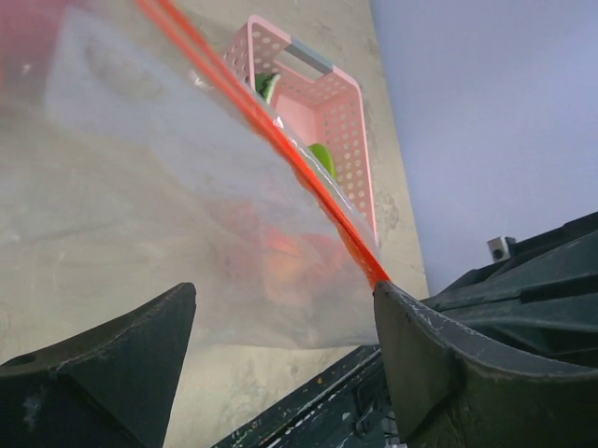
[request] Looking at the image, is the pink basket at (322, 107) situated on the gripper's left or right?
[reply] Should be right.
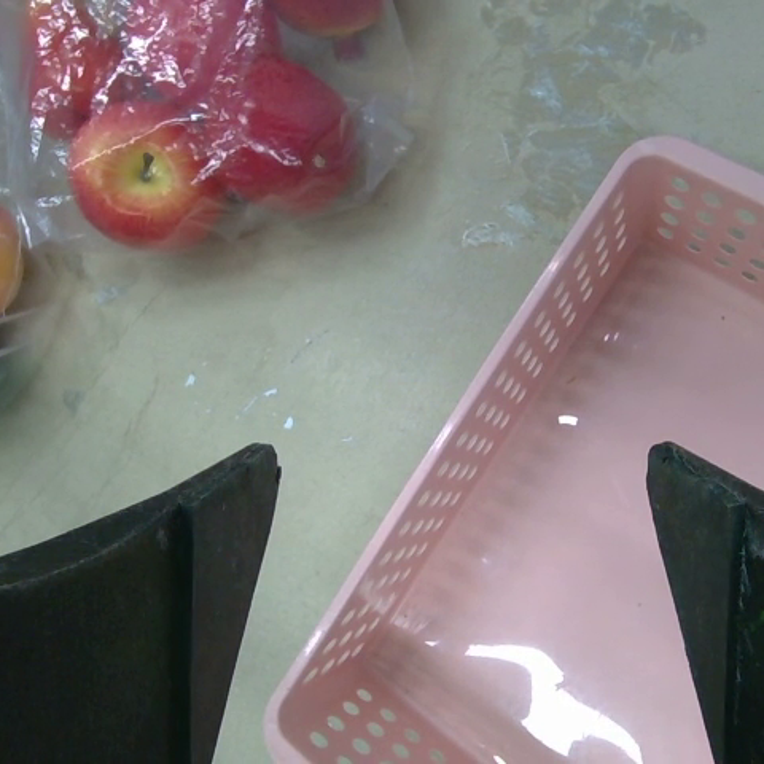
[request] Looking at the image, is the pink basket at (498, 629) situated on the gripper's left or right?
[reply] Should be right.
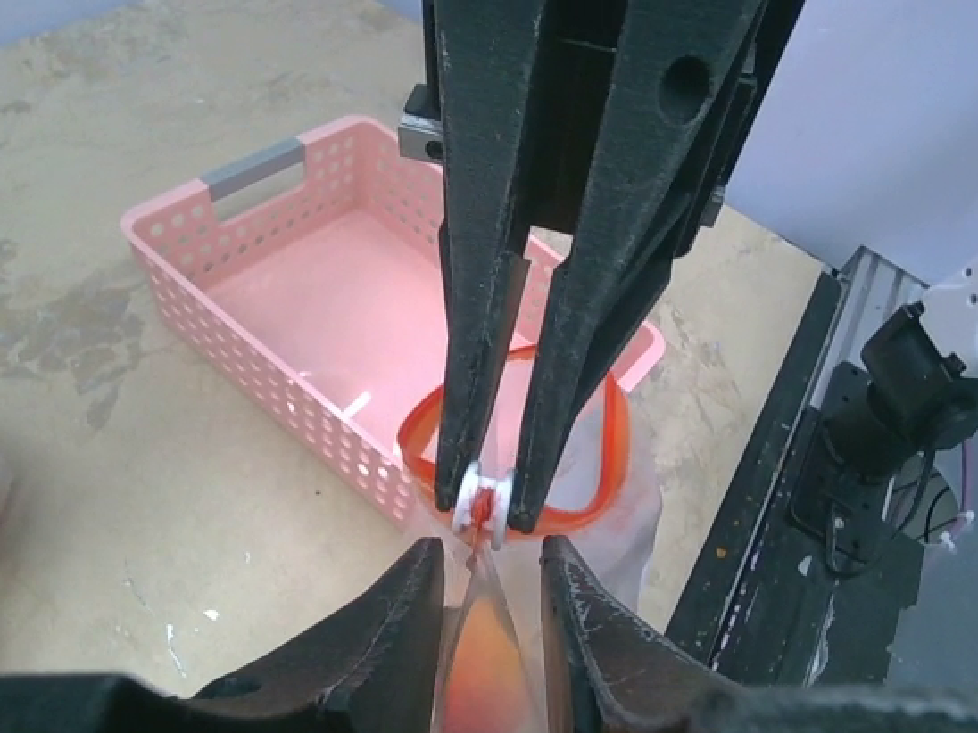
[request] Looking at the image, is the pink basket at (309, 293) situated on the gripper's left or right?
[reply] Should be left.
